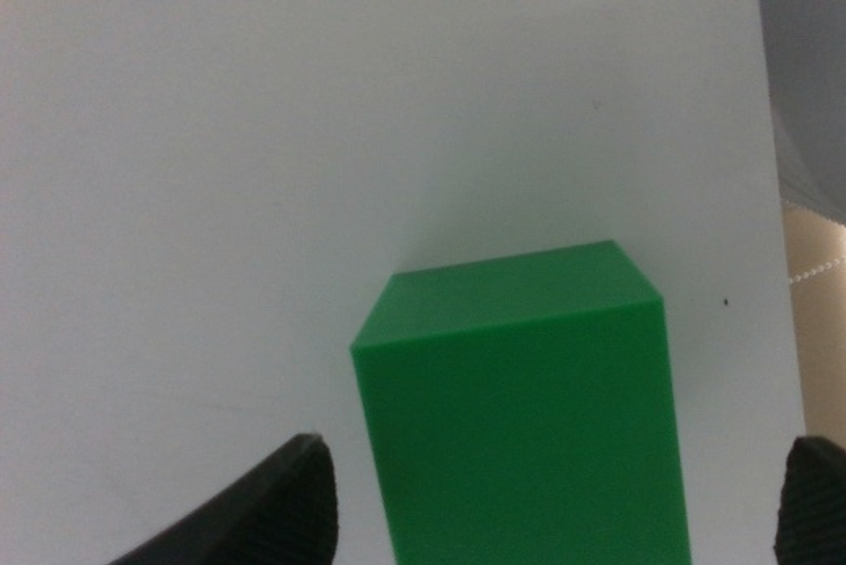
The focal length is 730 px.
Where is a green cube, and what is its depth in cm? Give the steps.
Pixel: (519, 414)
Edges: (373, 447), (673, 404)
Apparent size = sqrt((673 - 373)^2 + (447 - 404)^2) = 303 px
Physical size ≈ 4.9 cm
Distance = focal length * physical size / apparent size = 730 * 4.9 / 303 = 11.8 cm
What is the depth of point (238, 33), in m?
0.15
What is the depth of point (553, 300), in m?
0.12
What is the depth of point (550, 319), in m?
0.12
